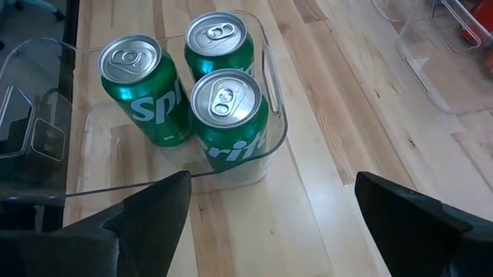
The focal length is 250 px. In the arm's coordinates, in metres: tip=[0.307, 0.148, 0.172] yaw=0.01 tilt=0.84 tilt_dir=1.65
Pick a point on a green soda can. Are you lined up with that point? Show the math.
Green soda can: at (229, 107)
Spot straight below the gripper: (273, 233)
Offset right in the picture: about -0.030 m
Offset up in the picture: about 0.073 m
Picture right, in the arm's axes = (cos(yaw), sin(yaw)) = (cos(0.01), sin(0.01)) = (1.000, 0.010)
Picture up, in the arm's axes = (-sin(yaw), cos(yaw)) = (-0.010, 1.000)
Move = offset right * picture right + offset up * picture up = -0.030 * (1.000, 0.010) + 0.073 * (-0.010, 1.000) = (-0.031, 0.073) m
Goal = tip + move = (0.307, 0.148) + (-0.031, 0.073) = (0.276, 0.221) m
Distance to move = sqrt((-0.031)^2 + 0.073^2) = 0.079 m
Lined up (within 0.02 m)? 0.079 >= 0.02, so no
